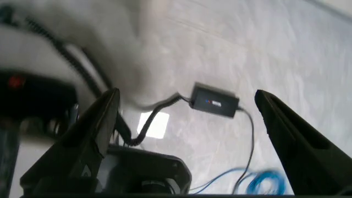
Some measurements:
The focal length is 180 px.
estimated depth of the point at (82,77) (mm)	467
depth reading for the black adapter seen at (216,103) (mm)	803
est. distance the point at (181,25) to the black adapter seen at (216,103) (mm)	361
Distance (the point at (236,180), the point at (146,127)) (mm)	562
